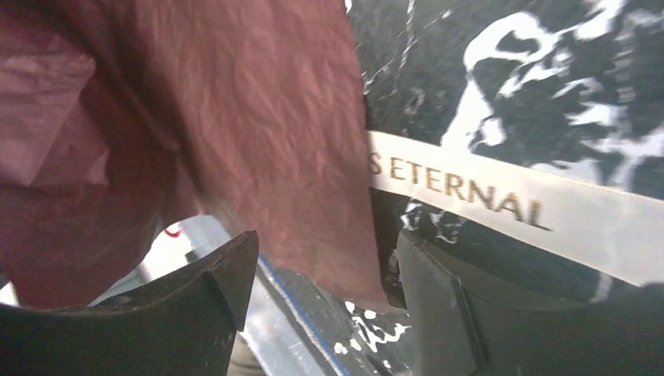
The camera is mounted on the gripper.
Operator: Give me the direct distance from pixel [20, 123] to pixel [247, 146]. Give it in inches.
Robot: 7.1
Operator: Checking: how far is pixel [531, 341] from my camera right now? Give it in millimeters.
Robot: 53
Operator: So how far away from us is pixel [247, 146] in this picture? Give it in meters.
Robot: 0.216
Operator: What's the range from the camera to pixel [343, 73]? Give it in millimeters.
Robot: 137
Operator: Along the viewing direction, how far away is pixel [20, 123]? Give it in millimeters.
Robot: 247
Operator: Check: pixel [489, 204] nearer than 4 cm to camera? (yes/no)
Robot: no
